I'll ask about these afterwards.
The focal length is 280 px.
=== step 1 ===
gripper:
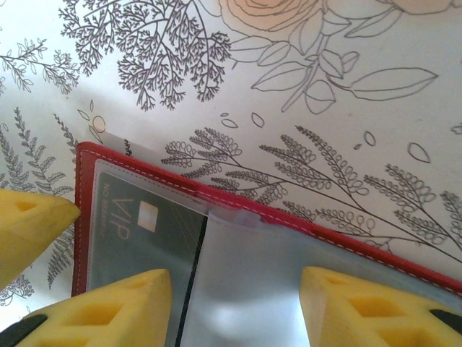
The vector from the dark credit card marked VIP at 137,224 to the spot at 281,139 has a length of 73 millimeters.
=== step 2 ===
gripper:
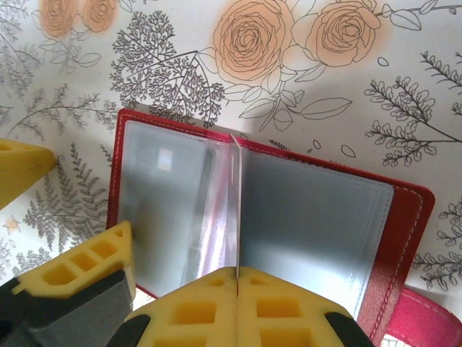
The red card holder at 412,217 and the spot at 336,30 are 80 millimeters apart.
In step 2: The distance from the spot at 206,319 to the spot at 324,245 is 65 millimeters.
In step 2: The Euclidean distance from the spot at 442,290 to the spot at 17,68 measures 296 millimeters.
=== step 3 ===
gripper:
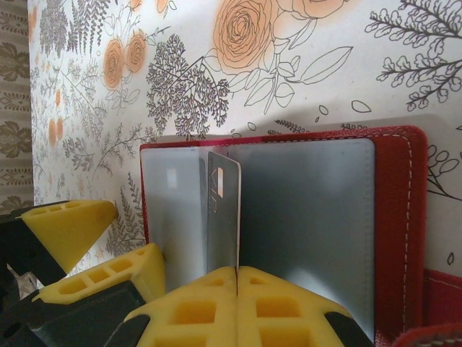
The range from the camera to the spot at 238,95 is 131 millimeters.
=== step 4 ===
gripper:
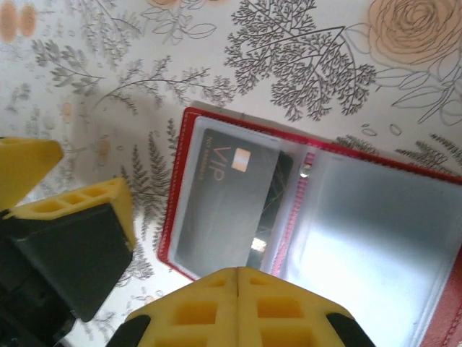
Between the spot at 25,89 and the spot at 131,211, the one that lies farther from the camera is the spot at 25,89.
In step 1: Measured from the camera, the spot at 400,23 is 73 millimeters away.
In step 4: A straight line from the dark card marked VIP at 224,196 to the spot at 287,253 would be 48 millimeters long.
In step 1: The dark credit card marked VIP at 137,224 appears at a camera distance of 122 millimeters.
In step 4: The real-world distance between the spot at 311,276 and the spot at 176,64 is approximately 147 millimeters.
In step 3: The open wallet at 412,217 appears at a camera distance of 75 millimeters.
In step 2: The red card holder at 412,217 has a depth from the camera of 106 millimeters.
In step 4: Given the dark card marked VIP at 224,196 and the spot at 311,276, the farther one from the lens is the dark card marked VIP at 224,196.
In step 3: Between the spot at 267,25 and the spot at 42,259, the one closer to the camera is the spot at 267,25.
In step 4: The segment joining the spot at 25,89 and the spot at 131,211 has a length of 218 millimeters.
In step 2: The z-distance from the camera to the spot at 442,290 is 106 millimeters.
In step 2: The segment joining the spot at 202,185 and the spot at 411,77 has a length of 101 millimeters.
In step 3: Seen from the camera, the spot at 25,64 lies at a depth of 529 millimeters.
